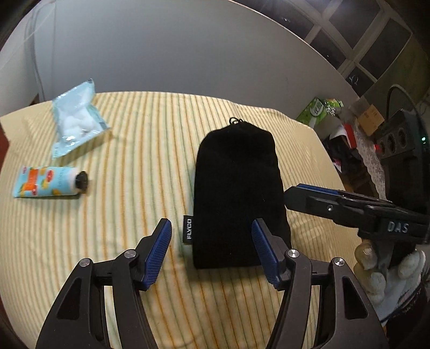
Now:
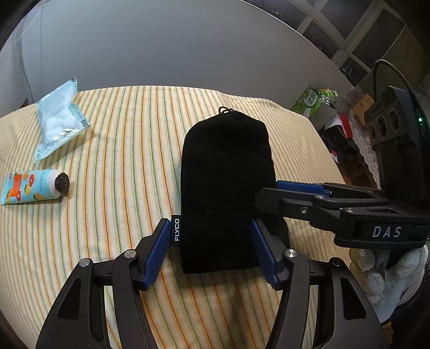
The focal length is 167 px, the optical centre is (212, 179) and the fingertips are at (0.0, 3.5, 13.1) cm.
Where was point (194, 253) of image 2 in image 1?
[206, 250]
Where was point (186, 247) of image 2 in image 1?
[197, 244]
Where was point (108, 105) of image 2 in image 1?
[126, 108]
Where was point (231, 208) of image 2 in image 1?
[240, 211]
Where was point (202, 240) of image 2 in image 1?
[213, 239]
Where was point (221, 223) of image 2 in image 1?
[231, 224]
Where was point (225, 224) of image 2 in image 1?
[235, 225]
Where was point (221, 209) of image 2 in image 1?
[231, 212]
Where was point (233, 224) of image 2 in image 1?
[241, 225]
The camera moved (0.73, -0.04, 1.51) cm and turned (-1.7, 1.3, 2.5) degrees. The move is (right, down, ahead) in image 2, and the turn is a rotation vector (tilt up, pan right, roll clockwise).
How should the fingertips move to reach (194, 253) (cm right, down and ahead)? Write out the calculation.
Same point in image 1: (206, 250)
Lens distortion: too large to triangulate
Depth by eye ≈ 11.2 cm
Right of the camera ≈ -1.3 cm
Down from the camera ≈ 5.4 cm
Offset = (right, down, depth) − fingertips = (-1.3, 5.4, 11.2) − (0.0, 3.5, 13.1) = (-1.3, 1.9, -1.9) cm
Is that point where the fingertips would close? maybe
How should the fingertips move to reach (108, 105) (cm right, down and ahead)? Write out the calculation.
Same point in image 1: (126, 108)
Lens distortion: too large to triangulate
Depth by eye ≈ 16.0 cm
Right of the camera ≈ -12.7 cm
Down from the camera ≈ -9.1 cm
Offset = (right, down, depth) − fingertips = (-12.7, -9.1, 16.0) − (0.0, 3.5, 13.1) = (-12.7, -12.6, 2.9) cm
Is that point where the fingertips would close? no
